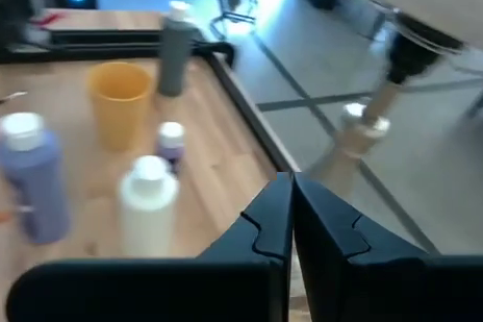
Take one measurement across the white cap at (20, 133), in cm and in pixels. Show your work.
Real size ~ 3.2 cm
Edges: (20, 113), (20, 150)
Size in the image = 150 - 113 = 37 px
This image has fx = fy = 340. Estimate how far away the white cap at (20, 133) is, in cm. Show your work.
Depth = focal length * real size / size in the image = 340 * 3.2 / 37 = 29.4 cm
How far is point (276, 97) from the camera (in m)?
2.179
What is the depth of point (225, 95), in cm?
65.4
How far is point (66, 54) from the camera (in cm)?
58.6
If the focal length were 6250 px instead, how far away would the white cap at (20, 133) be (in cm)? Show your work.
Depth = focal length * real size / size in the image = 6250 * 3.2 / 37 = 540.5 cm
